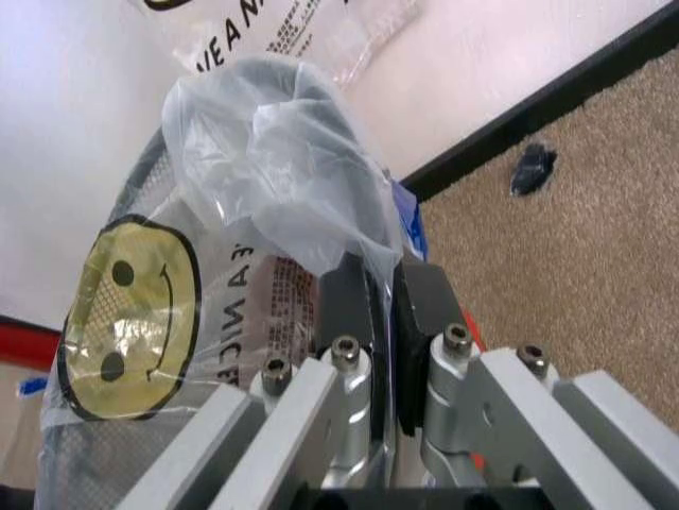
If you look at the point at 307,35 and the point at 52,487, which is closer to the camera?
the point at 52,487

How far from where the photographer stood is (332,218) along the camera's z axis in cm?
11.3

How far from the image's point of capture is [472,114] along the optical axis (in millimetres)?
431

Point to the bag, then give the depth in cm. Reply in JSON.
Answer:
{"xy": [286, 181], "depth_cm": 12.2}

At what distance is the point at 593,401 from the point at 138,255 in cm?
23.6

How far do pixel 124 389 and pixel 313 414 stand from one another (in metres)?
0.206

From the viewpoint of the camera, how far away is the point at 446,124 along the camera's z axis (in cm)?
44.0

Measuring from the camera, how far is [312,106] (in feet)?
0.398

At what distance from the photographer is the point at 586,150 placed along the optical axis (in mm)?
410

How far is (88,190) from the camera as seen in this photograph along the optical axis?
473 millimetres

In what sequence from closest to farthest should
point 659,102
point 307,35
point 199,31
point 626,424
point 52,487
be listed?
point 626,424
point 52,487
point 199,31
point 307,35
point 659,102

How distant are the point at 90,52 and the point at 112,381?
0.269 meters

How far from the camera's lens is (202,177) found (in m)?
0.178

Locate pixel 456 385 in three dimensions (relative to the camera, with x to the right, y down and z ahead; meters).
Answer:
(0.029, 0.023, 0.084)

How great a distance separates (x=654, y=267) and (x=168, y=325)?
1.480ft

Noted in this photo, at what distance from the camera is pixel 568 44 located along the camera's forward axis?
379mm

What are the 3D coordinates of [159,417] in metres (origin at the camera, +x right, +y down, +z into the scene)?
(-0.114, 0.077, 0.221)

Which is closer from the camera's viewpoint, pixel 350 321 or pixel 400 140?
pixel 350 321
